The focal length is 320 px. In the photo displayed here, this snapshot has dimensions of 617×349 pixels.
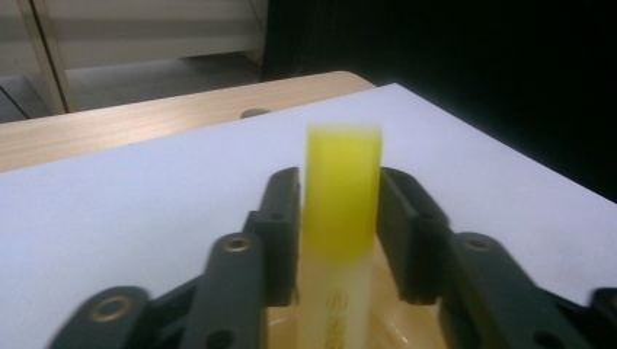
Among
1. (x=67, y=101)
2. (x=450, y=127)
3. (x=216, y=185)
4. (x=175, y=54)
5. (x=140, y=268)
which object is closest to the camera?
(x=140, y=268)

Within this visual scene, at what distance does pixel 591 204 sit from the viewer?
1.159 ft

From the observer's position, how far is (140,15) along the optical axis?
1220 millimetres

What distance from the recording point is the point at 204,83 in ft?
5.837

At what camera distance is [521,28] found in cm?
75.5

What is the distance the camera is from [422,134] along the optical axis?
0.398 m

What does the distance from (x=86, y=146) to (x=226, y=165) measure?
13.5cm

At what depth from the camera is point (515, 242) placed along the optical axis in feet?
0.908

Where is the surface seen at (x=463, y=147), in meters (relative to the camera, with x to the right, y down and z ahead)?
(0.194, -0.034, 0.395)

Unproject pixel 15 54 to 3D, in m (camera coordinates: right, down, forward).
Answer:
(-0.952, -0.390, 1.020)

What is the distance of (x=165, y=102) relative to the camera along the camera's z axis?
371mm

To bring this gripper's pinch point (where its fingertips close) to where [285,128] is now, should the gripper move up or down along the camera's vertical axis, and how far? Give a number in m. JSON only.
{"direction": "up", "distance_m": 0.057}

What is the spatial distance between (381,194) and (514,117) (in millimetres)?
888

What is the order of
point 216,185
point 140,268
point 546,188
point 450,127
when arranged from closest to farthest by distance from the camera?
point 140,268, point 216,185, point 546,188, point 450,127

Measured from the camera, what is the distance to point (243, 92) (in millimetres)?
430

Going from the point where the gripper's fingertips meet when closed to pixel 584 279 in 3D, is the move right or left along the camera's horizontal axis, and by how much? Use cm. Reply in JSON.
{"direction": "right", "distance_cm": 21.8}

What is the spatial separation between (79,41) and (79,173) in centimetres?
120.9

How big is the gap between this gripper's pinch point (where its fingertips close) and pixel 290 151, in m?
0.200

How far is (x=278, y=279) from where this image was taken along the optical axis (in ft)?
0.244

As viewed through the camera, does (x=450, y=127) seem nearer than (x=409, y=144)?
No

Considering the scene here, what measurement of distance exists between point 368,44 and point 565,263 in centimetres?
103.6

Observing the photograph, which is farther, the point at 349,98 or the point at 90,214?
the point at 349,98

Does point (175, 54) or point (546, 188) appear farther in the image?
point (175, 54)

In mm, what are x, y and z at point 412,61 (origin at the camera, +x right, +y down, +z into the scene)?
(323, -352, 981)

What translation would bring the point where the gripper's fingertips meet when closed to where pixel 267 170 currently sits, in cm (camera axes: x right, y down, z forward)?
(-4.7, -1.1, 16.7)

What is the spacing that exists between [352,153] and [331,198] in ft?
0.045

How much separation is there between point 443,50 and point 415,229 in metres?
0.976
